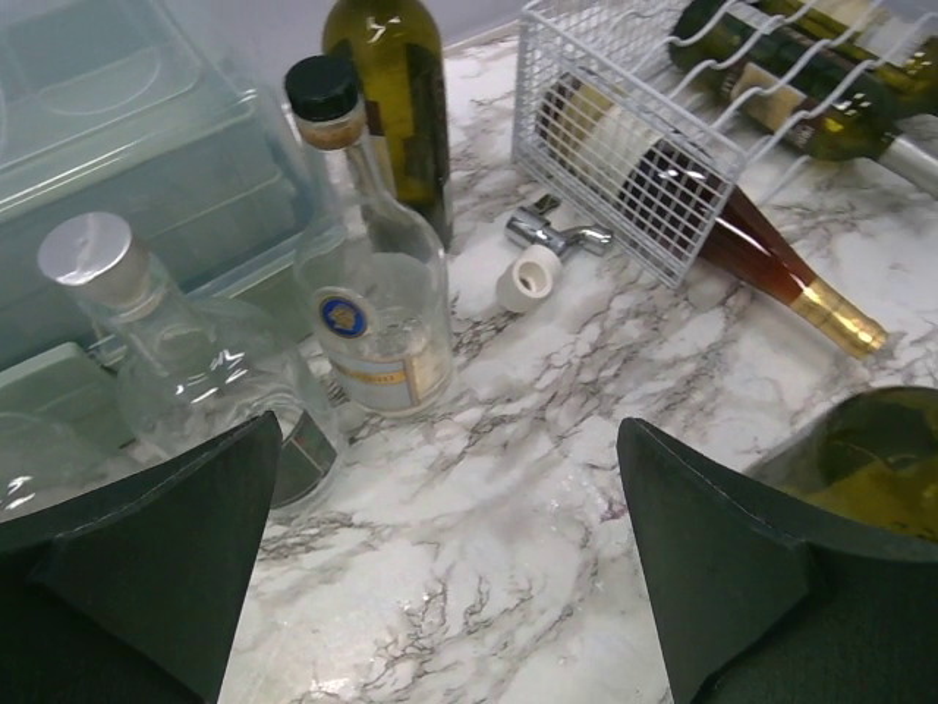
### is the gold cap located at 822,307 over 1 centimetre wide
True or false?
True.

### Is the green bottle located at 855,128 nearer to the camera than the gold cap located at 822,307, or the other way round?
gold cap

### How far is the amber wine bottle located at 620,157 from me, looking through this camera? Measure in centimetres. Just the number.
45.5

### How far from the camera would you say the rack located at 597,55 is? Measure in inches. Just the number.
15.5

